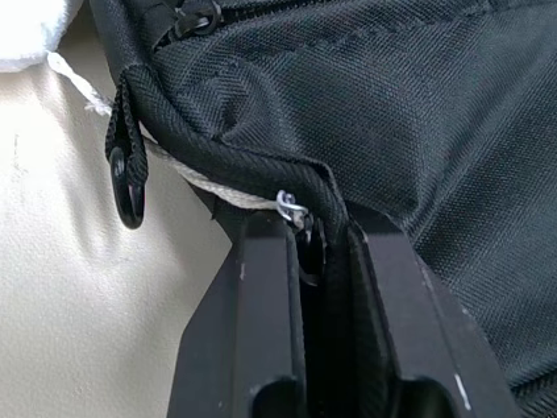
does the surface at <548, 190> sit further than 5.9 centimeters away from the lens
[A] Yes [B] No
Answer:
A
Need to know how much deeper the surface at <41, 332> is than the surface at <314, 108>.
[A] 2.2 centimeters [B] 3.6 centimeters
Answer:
A
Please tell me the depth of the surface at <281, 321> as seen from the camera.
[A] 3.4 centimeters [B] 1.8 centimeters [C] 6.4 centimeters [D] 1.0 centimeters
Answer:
C
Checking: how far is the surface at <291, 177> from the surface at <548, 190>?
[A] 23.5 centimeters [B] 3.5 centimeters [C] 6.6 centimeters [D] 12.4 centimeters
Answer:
C
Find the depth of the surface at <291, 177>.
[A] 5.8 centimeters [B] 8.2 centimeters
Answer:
B
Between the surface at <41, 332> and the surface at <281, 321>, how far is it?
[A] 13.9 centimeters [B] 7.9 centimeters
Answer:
B
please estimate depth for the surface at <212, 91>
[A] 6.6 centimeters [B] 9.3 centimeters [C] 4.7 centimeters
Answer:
B
